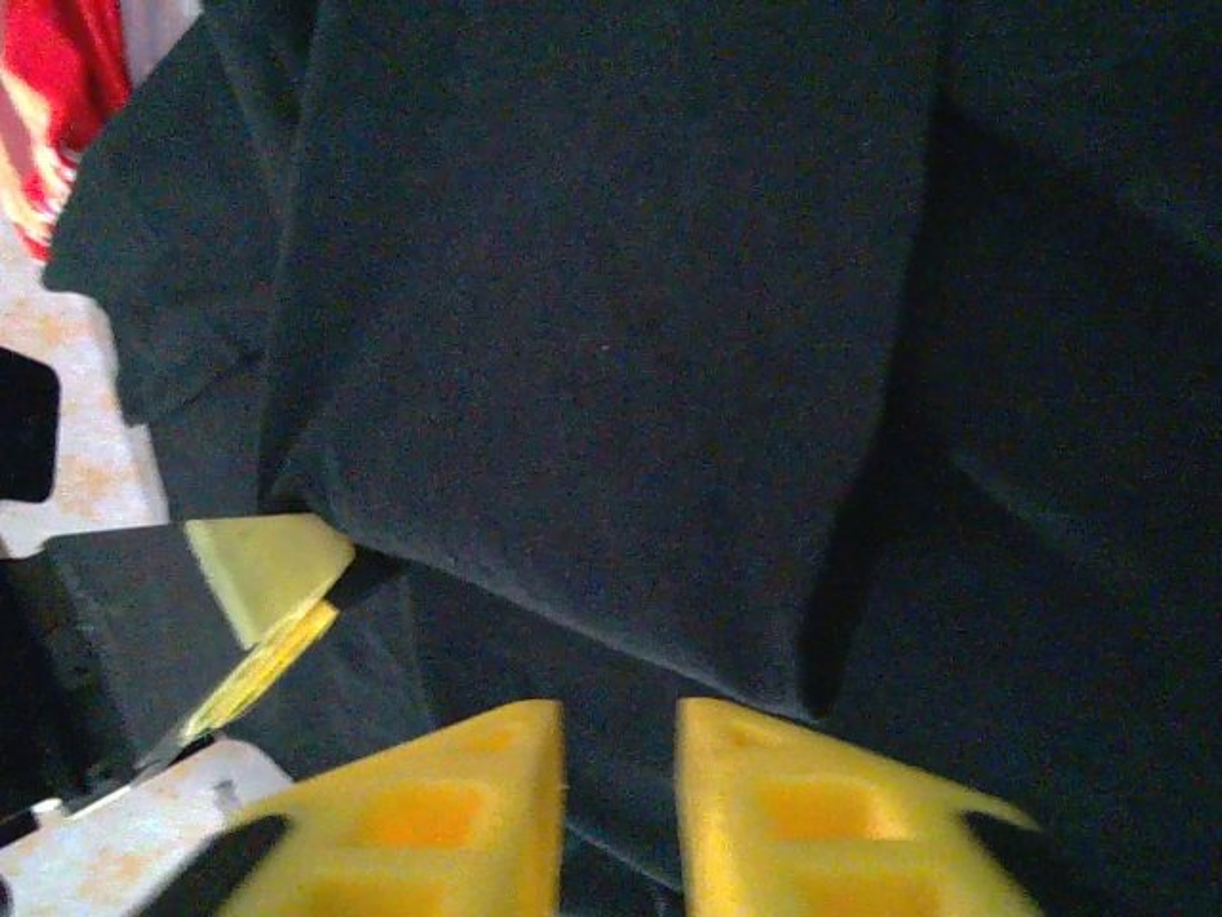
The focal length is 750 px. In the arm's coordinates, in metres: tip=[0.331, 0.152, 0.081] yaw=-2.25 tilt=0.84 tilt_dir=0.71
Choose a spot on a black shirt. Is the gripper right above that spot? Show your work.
Black shirt: pixel (611, 344)
Going straight down, the gripper lands at: (864, 585)
Gap right in the picture ≈ -0.056 m
Gap up in the picture ≈ 0.036 m
Picture right, in the arm's axes = (cos(yaw), sin(yaw)) = (cos(-2.25), sin(-2.25)) = (-0.628, -0.778)
Picture up, in the arm's axes = (-sin(yaw), cos(yaw)) = (0.778, -0.628)
Move = gap right × picture right + gap up × picture up = -0.056 × (-0.628, -0.778) + 0.036 × (0.778, -0.628) = (0.063, 0.021) m
Target = tip + move = (0.331, 0.152) + (0.063, 0.021) = (0.394, 0.173) m
Length of the move = √(0.063² + 0.021²) = 0.066 m
Lined up (within 0.02 m)? 0.066 ≥ 0.02, so no
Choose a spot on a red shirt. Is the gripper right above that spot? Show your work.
Red shirt: pixel (48, 96)
Going straight down, the gripper lands at: (864, 585)
Gap right in the picture ≈ -0.432 m
Gap up in the picture ≈ 0.116 m
Picture right, in the arm's axes = (cos(yaw), sin(yaw)) = (cos(-2.25), sin(-2.25)) = (-0.628, -0.778)
Picture up, in the arm's axes = (-sin(yaw), cos(yaw)) = (0.778, -0.628)
Move = gap right × picture right + gap up × picture up = -0.432 × (-0.628, -0.778) + 0.116 × (0.778, -0.628) = (0.362, 0.263) m
Target = tip + move = (0.331, 0.152) + (0.362, 0.263) = (0.693, 0.415) m
Length of the move = √(0.362² + 0.263²) = 0.447 m
Lined up (within 0.02 m)? 0.447 ≥ 0.02, so no
